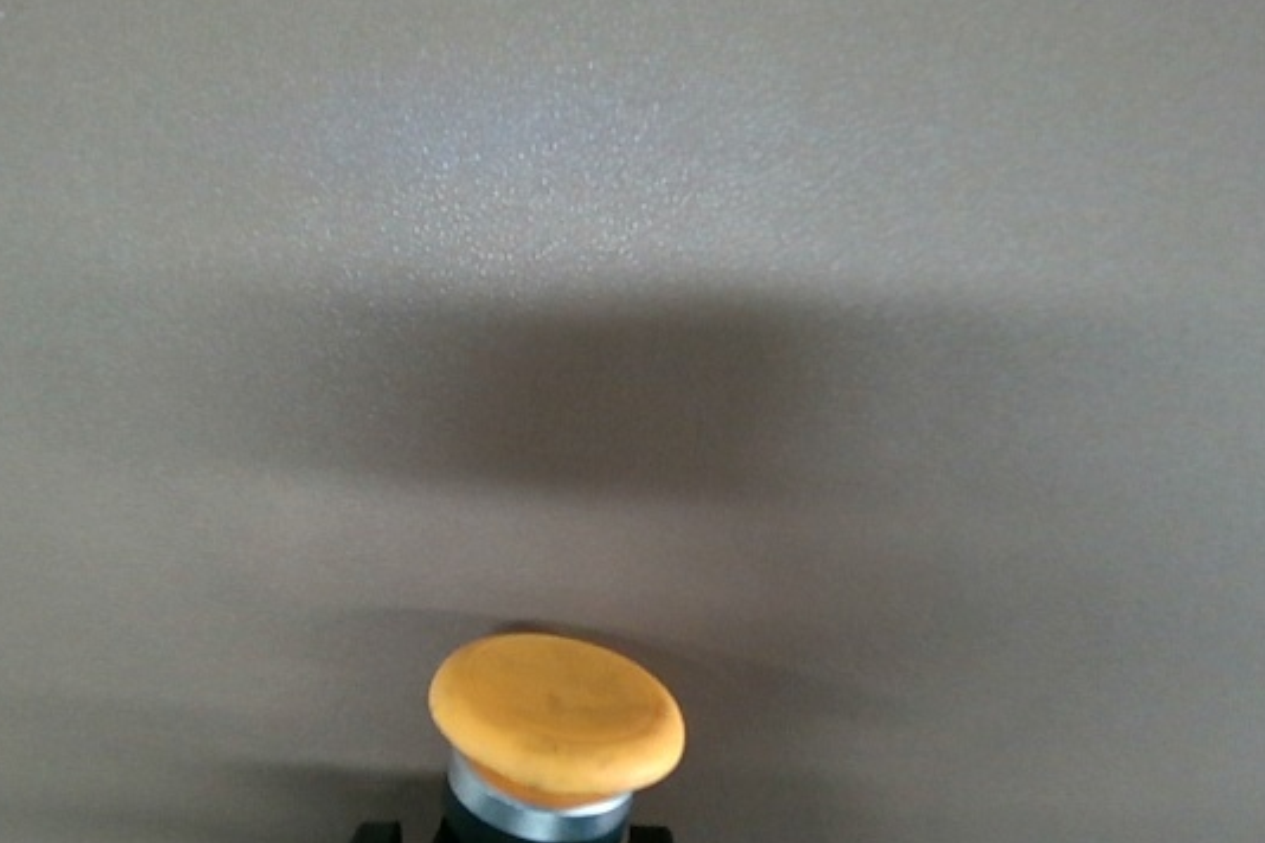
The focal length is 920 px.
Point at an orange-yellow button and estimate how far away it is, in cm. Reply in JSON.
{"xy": [555, 716], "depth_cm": 13.1}
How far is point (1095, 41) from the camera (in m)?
0.132
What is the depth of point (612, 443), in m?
0.151
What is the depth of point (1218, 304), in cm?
14.0
